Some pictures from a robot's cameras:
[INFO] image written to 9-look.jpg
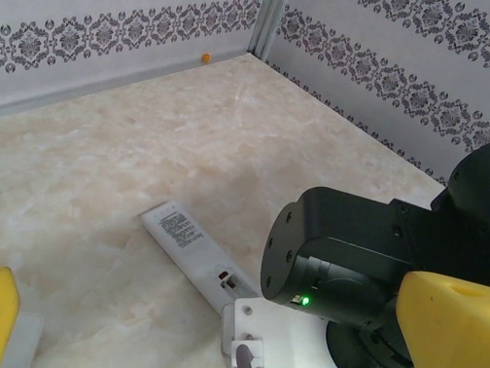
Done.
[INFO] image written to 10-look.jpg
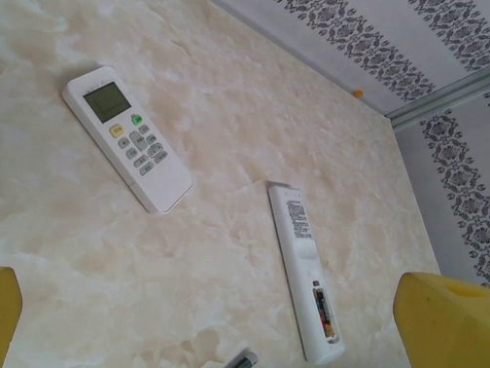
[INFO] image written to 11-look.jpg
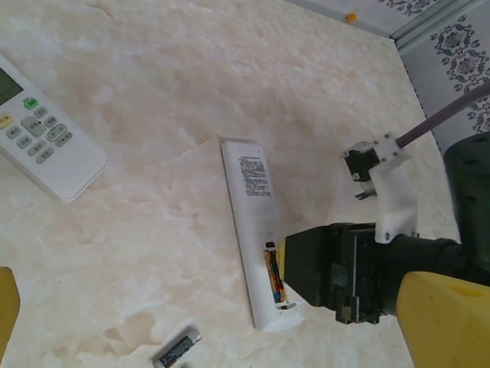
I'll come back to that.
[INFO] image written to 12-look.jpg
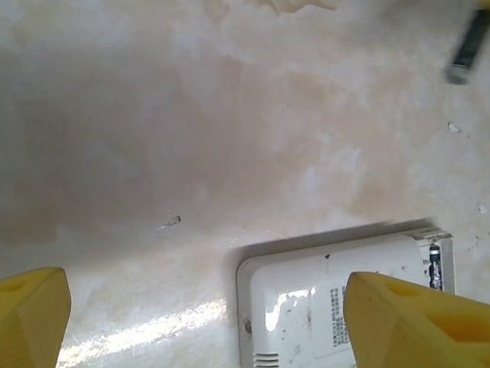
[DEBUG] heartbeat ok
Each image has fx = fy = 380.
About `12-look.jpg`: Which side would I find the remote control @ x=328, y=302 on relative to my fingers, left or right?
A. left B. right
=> B
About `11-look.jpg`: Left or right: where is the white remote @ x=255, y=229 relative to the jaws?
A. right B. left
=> A
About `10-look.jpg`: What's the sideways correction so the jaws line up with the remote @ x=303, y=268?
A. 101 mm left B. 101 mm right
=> B
